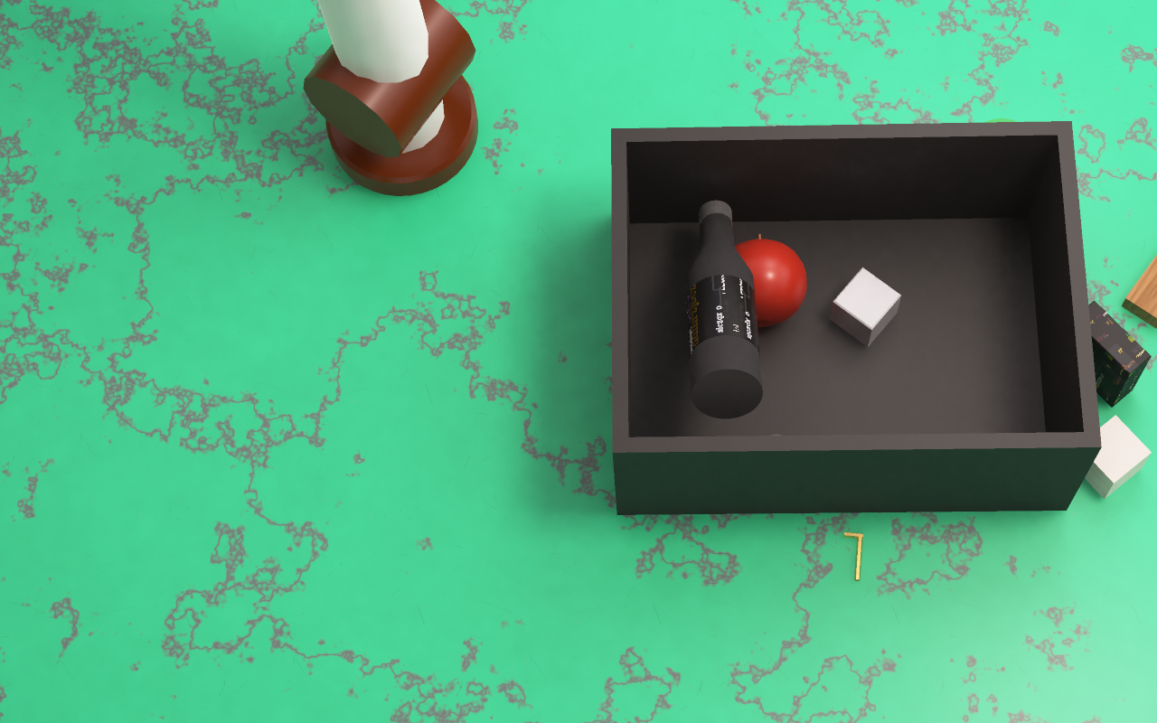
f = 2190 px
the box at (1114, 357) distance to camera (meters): 1.91
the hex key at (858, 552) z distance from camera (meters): 1.93
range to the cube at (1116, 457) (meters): 1.91
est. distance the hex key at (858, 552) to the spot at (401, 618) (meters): 0.41
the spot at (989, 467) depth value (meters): 1.84
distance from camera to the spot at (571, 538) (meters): 1.95
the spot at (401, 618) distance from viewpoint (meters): 1.93
